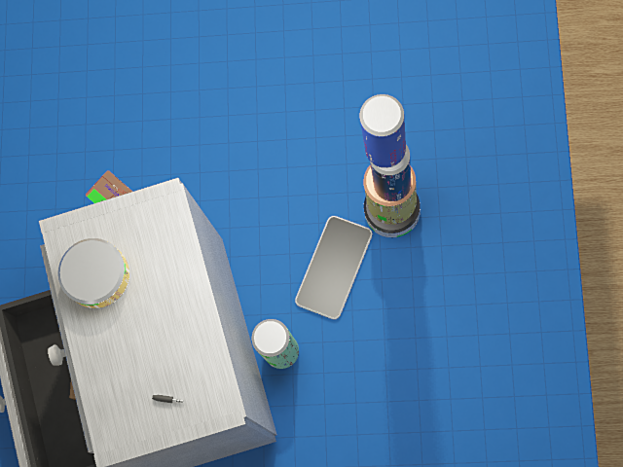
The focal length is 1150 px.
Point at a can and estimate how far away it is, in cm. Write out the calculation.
Position in the image: (93, 272)
Opposite edges: (68, 248), (118, 297)
Size in the image = √((118 − 68)² + (297 − 248)²) = 70 px
Physical size ≈ 8.9 cm
Depth = focal length × physical size ÷ size in the image = 1150 × 8.9 ÷ 70 = 146.2 cm
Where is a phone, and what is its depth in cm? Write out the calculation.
Position in the image: (334, 268)
Opposite edges: (315, 313), (352, 222)
Size in the image = √((352 − 315)² + (313 − 222)²) = 98 px
Physical size ≈ 15.1 cm
Depth = focal length × physical size ÷ size in the image = 1150 × 15.1 ÷ 98 = 177.2 cm
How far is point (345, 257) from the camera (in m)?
1.746
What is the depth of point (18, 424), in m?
1.647
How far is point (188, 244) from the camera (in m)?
1.469
